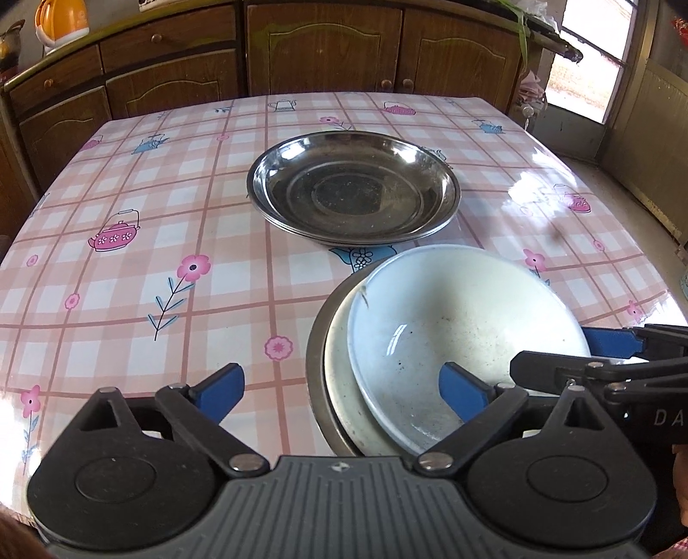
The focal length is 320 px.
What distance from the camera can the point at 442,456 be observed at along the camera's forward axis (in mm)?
60

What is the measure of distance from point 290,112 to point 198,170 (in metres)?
0.216

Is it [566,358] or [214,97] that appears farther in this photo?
[214,97]

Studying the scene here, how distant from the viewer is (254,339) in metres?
0.219

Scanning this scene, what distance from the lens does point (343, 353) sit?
151mm

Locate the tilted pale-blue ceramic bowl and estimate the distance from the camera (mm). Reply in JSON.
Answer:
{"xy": [465, 336], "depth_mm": 168}

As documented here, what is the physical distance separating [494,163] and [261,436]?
46.2 cm

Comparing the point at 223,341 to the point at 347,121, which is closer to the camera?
the point at 223,341

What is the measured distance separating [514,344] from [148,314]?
0.857ft

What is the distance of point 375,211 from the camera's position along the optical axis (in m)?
0.309

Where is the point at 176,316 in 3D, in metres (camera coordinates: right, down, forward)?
(-0.131, 0.018, 0.228)

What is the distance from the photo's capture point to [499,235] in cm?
30.5

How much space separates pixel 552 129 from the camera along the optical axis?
4.835 ft

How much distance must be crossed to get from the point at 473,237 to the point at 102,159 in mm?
557

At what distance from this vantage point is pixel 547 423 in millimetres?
67

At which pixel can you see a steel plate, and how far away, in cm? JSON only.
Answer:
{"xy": [353, 189], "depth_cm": 32.9}

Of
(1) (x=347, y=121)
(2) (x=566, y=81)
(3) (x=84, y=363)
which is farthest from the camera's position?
(2) (x=566, y=81)

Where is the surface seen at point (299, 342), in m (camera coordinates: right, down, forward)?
(-0.030, 0.034, 0.219)

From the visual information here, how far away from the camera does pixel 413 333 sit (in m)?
0.166
